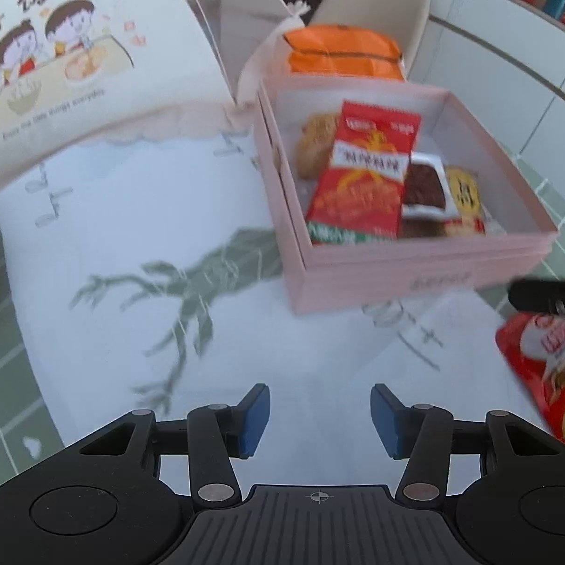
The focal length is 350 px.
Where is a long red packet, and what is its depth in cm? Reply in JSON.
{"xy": [363, 186], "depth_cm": 21.9}
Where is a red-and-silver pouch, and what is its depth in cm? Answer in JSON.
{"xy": [563, 386], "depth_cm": 19.7}
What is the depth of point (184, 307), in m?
0.215
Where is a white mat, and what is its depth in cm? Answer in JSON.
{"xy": [98, 288], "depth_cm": 21.1}
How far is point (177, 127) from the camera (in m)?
0.291
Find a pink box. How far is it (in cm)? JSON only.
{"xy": [414, 274], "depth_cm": 20.5}
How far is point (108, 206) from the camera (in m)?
0.245
